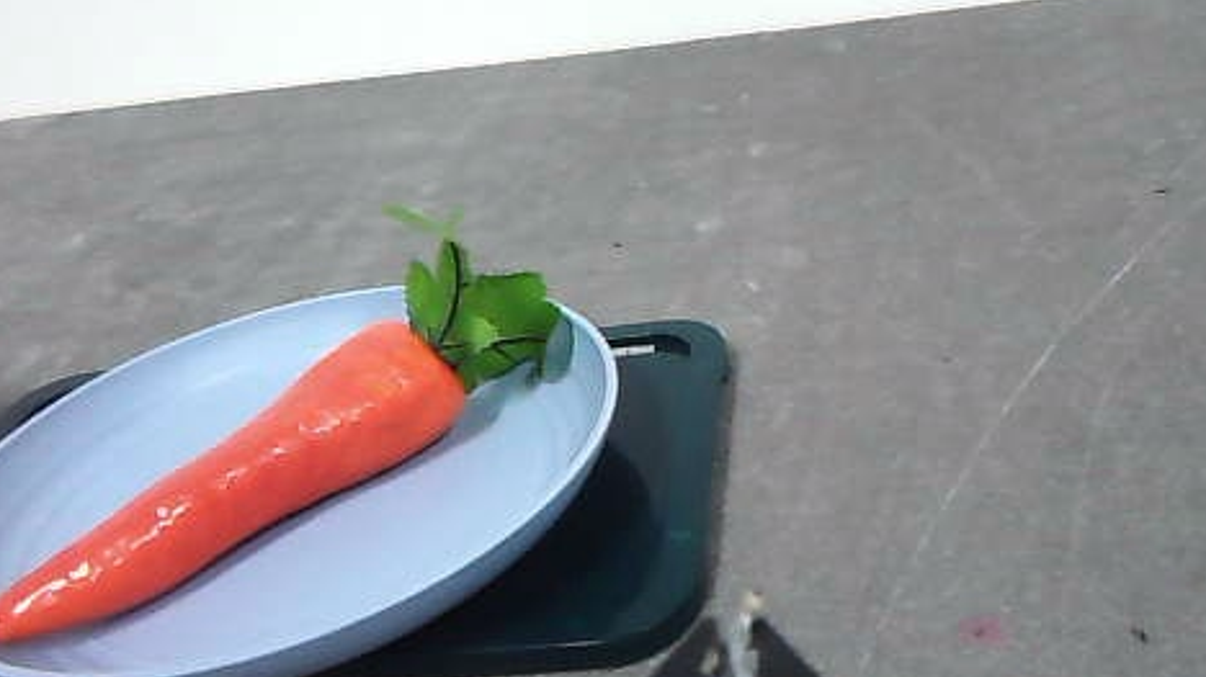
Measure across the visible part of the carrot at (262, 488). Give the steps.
Physical span ≈ 15.7 cm
Opposite edges: (99, 619), (531, 273)
Apparent span = √((531 - 99)² + (619 - 273)²) = 553 px
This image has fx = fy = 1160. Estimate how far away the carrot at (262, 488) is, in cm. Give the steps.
Depth = focal length · physical span / apparent span = 1160 · 15.7 / 553 = 32.9 cm
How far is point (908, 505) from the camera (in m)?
0.327
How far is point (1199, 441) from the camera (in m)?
0.333
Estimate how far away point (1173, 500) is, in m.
0.313
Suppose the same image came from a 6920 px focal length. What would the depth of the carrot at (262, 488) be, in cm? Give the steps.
Depth = focal length · physical span / apparent span = 6920 · 15.7 / 553 = 196.5 cm
